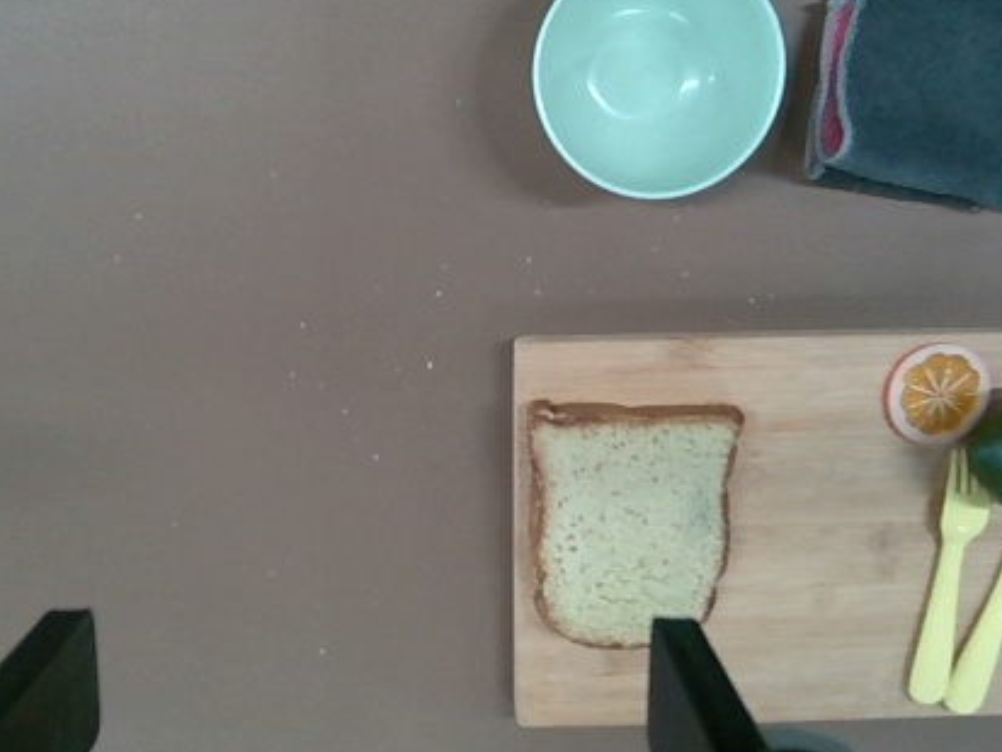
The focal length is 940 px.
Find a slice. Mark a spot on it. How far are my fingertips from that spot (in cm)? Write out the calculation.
Where the fingertips would meet: at (381, 639), depth ≈ 16.4 cm
Slice: at (632, 520), depth ≈ 51.9 cm
Forward = object depth − fingertip depth = 51.9 − 16.4 = 35.5 cm
Right of the fingertips ≈ 11.5 cm
Down from the fingertips ≈ 6.4 cm
Total distance = √(forward² + right² + down²) = √(35.5² + 11.5² + 6.4²) = 37.9 cm
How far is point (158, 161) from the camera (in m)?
0.502
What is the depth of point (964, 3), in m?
0.468
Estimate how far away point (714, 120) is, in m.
0.465
